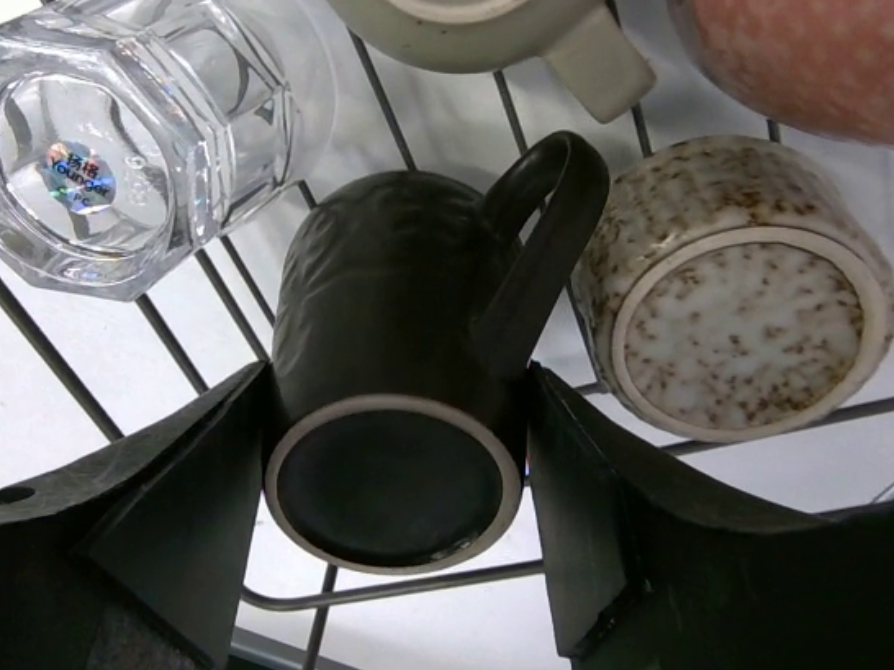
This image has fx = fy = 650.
Operator: If the pink cup at column 803, row 7 were moved slightly rightward in the frame, would it get farther from the dark cup at column 416, row 303 in the image?
Robot: Yes.
Operator: If one arm comes in from the left edge of the photo and another from the right, which arm is farther from the pink cup at column 803, row 7, right or left?
Robot: Left.
